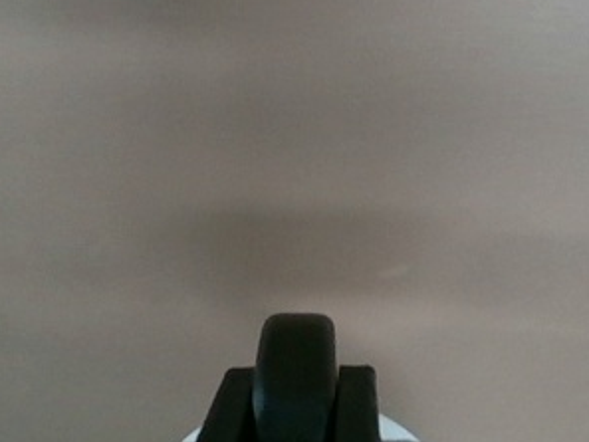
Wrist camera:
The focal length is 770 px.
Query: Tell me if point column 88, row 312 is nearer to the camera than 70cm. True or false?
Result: true
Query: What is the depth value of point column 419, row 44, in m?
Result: 0.223m
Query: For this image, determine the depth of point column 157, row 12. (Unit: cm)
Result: 22.8cm
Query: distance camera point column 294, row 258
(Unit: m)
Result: 0.252m
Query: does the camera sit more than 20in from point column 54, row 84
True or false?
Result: false
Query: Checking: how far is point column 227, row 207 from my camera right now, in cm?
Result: 24.8cm
